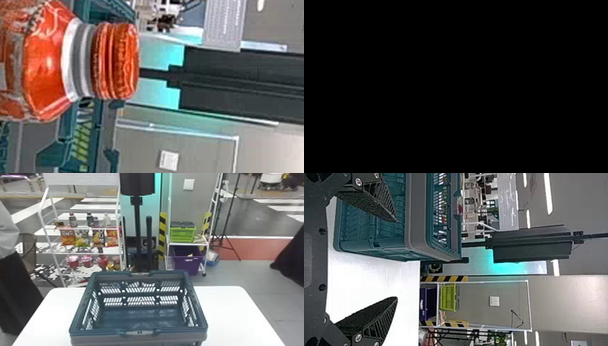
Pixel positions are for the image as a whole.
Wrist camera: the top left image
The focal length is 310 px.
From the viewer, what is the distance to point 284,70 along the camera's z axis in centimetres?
151.2

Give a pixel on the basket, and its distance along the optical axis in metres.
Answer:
(31, 172), 0.276 metres

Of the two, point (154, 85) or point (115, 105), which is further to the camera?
point (154, 85)

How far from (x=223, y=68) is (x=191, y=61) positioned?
0.509 feet

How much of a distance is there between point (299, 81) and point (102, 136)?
1.178 metres

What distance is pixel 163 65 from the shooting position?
2236 millimetres

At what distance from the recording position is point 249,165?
87.83 inches

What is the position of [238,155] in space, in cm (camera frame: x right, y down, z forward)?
(57.9, 46.2, 223.3)

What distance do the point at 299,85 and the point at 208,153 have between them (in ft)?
3.175

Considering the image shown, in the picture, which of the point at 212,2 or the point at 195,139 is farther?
the point at 195,139

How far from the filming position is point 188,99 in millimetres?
1580

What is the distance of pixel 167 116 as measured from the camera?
2273mm

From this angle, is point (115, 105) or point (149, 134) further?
point (149, 134)

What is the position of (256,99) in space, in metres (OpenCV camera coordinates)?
(0.491, 0.059, 1.538)

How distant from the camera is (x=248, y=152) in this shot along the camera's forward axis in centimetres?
222.4

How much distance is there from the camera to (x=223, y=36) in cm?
161.9

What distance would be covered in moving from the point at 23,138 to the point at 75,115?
51 millimetres

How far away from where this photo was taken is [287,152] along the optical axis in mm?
2205
